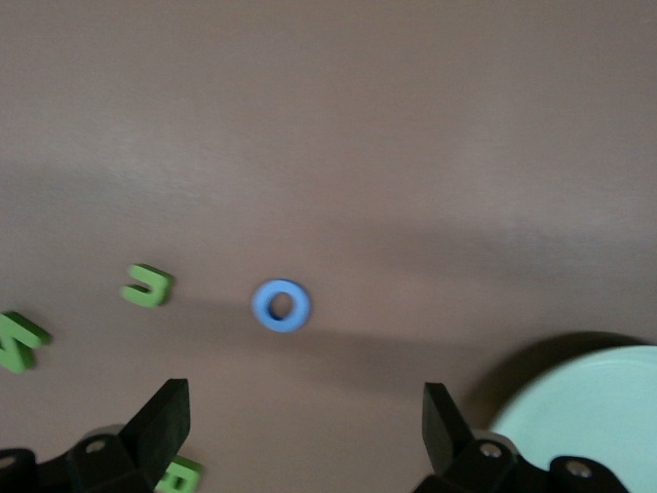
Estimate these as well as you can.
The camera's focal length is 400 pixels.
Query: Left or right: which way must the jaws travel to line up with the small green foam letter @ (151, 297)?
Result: Left
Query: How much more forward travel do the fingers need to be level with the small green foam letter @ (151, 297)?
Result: About 0.084 metres
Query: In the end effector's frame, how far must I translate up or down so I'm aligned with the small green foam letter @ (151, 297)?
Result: Up 0.026 metres
